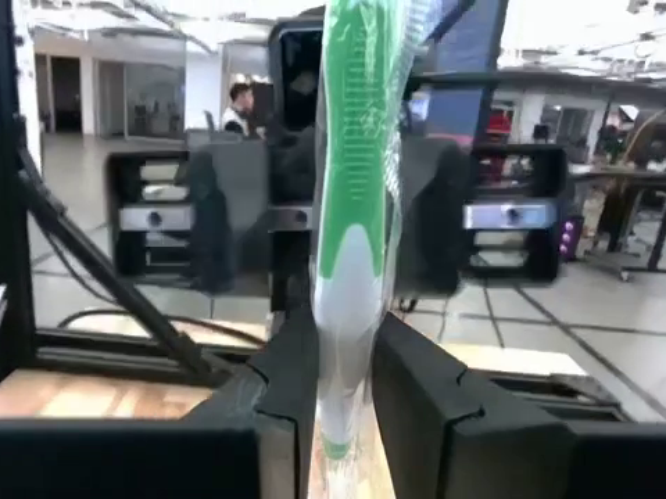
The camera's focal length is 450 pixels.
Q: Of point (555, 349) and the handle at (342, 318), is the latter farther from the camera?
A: no
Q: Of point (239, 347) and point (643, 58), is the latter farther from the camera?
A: yes
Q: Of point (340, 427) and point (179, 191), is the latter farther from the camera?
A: yes
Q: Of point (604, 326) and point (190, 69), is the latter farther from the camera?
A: yes
